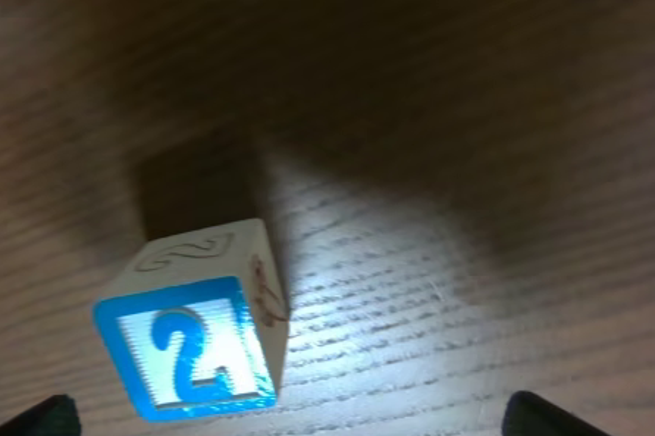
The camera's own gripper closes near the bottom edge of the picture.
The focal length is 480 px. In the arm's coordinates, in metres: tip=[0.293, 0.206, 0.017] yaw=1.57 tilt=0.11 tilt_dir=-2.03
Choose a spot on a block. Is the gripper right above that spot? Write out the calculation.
Block: pixel (190, 310)
Where the gripper would land: (296, 348)
Offset right in the image ≈ -0.017 m
Offset up in the image ≈ 0.026 m
Image right, in the arm's axes = (cos(yaw), sin(yaw)) = (cos(1.57), sin(1.57)) = (0.001, 1.000)
Image up, in the arm's axes = (-sin(yaw), cos(yaw)) = (-1.000, 0.001)
Move = offset right × image right + offset up × image up = -0.017 × (0.001, 1.000) + 0.026 × (-1.000, 0.001) = (-0.026, -0.017) m
Target = tip + move = (0.293, 0.206) + (-0.026, -0.017) = (0.267, 0.189) m
Distance to move = √((-0.026)² + (-0.017)²) = 0.031 m
Lined up (within 0.02 m)? 0.031 ≥ 0.02, so no
